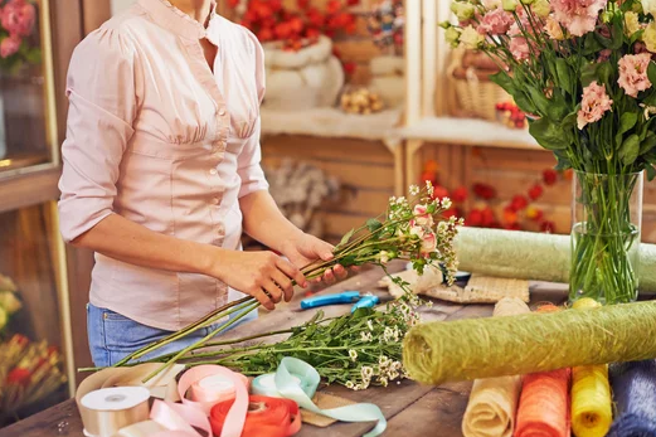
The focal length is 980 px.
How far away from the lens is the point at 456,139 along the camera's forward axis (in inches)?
146

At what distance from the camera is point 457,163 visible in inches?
165

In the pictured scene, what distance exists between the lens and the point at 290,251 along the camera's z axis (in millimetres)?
1756

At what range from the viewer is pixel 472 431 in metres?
1.29

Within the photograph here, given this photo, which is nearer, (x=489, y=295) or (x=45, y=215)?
(x=489, y=295)

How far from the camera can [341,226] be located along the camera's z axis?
181 inches

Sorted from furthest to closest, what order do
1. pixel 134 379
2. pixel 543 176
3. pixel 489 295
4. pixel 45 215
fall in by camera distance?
pixel 543 176
pixel 45 215
pixel 489 295
pixel 134 379

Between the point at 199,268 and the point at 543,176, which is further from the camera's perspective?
the point at 543,176

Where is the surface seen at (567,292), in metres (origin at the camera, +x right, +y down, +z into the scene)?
(0.48, 0.15, 1.97)

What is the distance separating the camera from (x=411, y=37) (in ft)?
12.5

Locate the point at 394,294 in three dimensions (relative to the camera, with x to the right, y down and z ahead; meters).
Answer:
(0.13, 0.15, 1.92)

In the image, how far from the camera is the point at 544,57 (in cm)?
171

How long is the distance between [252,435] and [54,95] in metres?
1.81

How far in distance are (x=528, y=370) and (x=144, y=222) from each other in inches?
30.2

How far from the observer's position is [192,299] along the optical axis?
1818 mm

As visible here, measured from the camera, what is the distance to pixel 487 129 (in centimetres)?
371

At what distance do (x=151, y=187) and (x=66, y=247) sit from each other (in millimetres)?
1234

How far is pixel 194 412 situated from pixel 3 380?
1.74 meters

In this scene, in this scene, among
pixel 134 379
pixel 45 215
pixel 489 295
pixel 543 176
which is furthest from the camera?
pixel 543 176

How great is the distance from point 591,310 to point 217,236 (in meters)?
0.72

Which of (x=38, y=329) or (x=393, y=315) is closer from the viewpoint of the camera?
(x=393, y=315)

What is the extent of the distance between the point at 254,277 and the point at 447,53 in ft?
8.67

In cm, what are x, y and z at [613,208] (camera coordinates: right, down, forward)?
(51, -2, 174)
